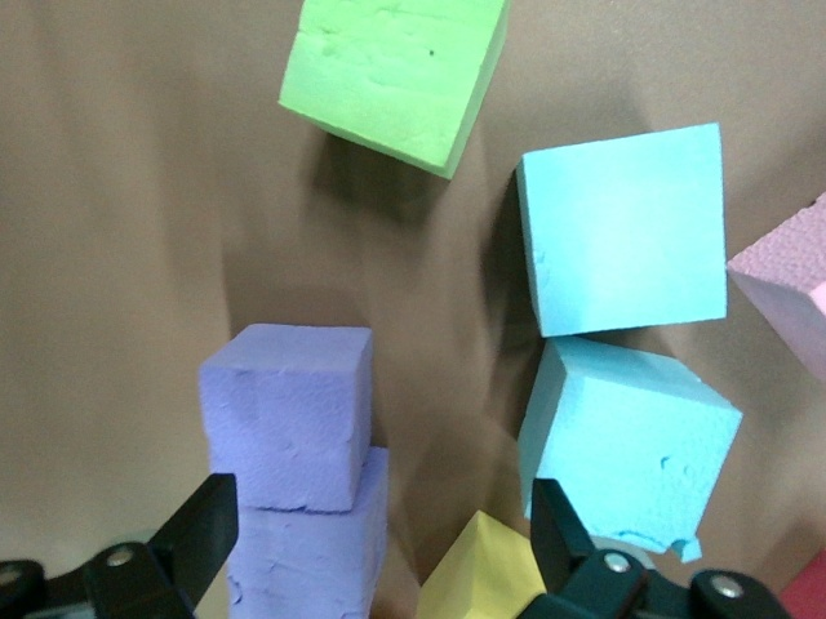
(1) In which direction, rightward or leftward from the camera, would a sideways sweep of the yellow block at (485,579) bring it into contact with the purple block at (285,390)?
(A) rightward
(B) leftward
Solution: (B)
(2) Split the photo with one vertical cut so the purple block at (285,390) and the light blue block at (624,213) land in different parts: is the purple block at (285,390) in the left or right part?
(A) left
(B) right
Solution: (A)
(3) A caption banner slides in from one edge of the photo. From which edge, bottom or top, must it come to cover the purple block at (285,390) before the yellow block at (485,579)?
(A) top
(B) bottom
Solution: (A)
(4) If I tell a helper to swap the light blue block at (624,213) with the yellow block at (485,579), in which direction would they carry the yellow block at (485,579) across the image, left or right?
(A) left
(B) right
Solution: (B)
